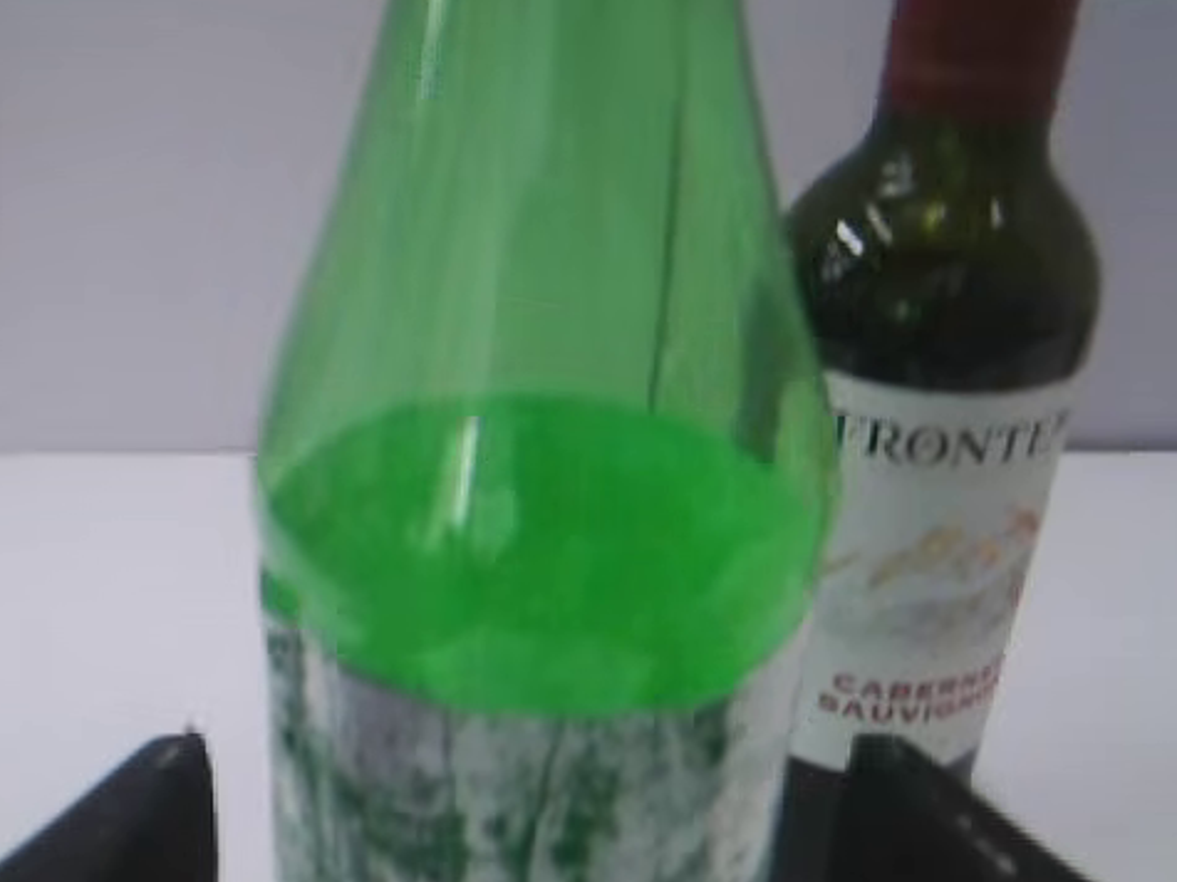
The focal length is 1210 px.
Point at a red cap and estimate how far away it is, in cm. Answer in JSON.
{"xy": [982, 21], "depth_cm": 19.8}
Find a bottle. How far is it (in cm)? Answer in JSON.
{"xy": [950, 281], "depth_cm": 20.4}
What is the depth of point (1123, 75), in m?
0.427
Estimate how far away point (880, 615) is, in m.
0.237
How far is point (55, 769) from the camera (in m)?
0.311
